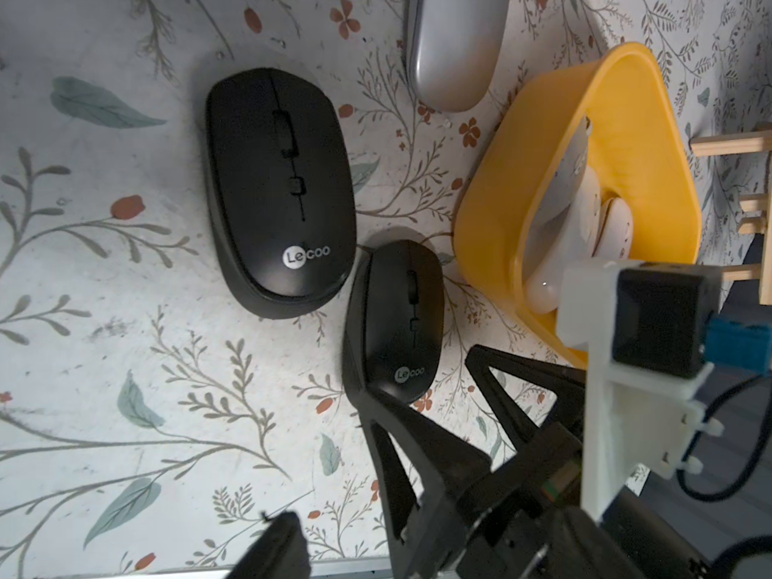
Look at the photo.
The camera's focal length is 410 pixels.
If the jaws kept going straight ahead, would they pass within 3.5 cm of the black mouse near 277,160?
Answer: No
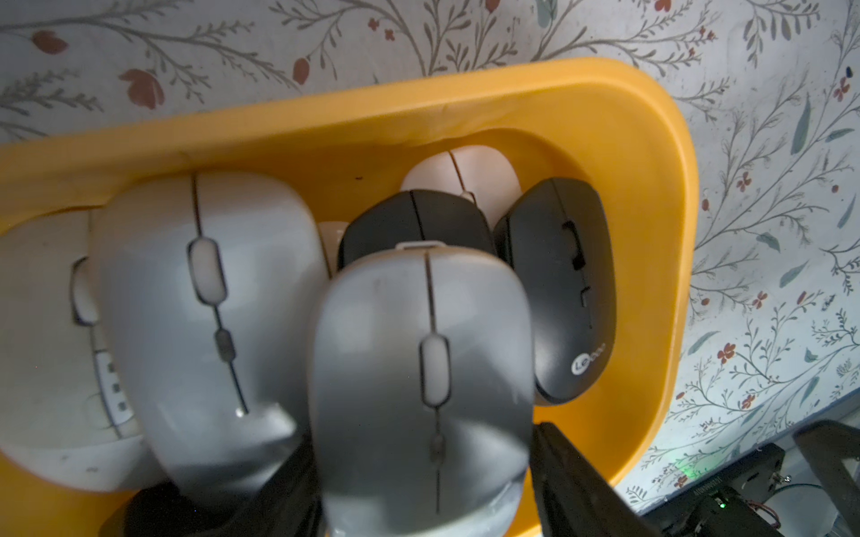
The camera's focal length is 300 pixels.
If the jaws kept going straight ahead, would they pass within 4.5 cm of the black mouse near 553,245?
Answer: No
